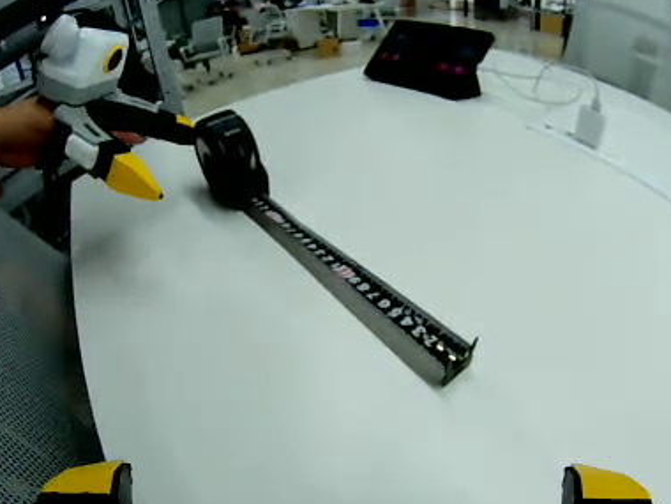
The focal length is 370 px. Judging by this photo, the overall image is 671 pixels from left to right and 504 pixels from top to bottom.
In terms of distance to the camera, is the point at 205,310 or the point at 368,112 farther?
the point at 368,112

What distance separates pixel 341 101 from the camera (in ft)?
1.776

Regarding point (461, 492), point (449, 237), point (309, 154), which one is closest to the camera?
point (461, 492)

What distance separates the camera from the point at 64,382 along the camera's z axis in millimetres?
223

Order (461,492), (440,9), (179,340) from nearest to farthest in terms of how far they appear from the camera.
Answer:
(461,492), (179,340), (440,9)

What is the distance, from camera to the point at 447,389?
0.180 meters

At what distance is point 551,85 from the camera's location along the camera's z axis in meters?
0.581

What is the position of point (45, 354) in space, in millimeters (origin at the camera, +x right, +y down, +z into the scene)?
(-234, 75, 225)

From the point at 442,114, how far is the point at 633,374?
0.393 metres

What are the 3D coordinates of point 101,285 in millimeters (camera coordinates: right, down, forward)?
(-204, 25, 280)

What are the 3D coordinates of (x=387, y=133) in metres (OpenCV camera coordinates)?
(0.060, -0.139, 0.419)

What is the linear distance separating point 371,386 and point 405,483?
56 mm

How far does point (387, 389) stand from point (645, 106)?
746 mm

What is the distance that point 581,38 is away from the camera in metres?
0.824

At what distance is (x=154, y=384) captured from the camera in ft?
0.656

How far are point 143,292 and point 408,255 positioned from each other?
0.660 ft

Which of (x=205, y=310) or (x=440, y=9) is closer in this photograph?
(x=205, y=310)

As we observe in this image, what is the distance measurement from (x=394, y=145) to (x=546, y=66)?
656mm

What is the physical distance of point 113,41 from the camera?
0.249 meters

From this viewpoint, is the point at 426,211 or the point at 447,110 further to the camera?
the point at 447,110

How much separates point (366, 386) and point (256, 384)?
0.061 metres

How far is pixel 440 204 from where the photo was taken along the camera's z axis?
11.79 inches

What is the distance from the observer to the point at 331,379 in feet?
0.636
